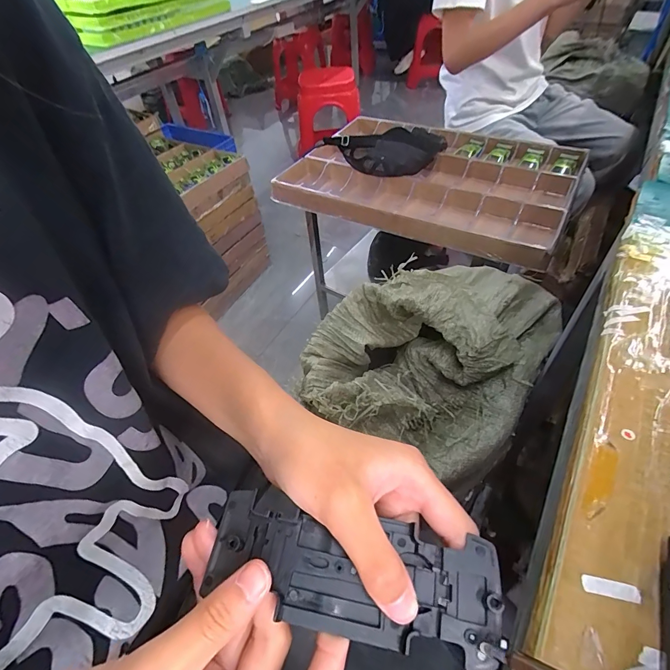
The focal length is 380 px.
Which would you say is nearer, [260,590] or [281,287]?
[260,590]

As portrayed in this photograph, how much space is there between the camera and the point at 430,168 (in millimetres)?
958

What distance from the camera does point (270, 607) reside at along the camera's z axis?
0.168 m

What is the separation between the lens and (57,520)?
235 millimetres

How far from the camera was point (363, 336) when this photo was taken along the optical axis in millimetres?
503

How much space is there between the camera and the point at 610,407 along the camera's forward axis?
0.206 m

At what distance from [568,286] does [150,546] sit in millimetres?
1086

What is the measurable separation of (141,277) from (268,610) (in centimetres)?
20.1

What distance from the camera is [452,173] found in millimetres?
949

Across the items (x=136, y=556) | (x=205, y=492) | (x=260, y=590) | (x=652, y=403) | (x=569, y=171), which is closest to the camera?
(x=260, y=590)

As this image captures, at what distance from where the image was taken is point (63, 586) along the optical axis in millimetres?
245

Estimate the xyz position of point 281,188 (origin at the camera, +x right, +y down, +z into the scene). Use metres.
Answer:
(-0.131, -0.355, 0.910)

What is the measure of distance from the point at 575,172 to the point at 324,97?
1.155 metres

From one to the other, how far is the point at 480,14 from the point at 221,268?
100.1 cm

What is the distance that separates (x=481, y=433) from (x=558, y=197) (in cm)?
66.3

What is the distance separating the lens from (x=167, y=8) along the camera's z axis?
1.246 metres

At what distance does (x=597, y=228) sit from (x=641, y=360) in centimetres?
107.7

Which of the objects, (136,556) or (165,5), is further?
(165,5)

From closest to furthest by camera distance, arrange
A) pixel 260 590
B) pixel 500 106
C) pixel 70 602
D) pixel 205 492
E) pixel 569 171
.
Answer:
pixel 260 590
pixel 70 602
pixel 205 492
pixel 569 171
pixel 500 106

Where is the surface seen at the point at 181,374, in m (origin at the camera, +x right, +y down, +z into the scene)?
(-0.108, 0.028, 0.264)

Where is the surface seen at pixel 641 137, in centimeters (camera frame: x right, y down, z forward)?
(83.2, -53.7, 102.1)

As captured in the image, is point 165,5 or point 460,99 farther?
point 165,5

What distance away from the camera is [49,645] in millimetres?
233
